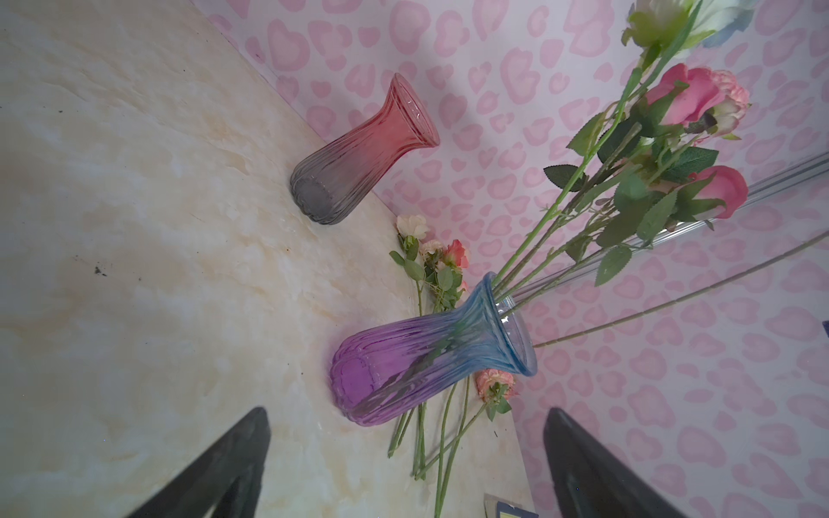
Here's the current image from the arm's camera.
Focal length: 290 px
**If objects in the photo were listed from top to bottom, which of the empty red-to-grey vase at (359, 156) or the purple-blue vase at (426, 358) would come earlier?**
The empty red-to-grey vase

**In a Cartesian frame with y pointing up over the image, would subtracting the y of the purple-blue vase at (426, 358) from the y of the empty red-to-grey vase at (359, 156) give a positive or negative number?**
Positive

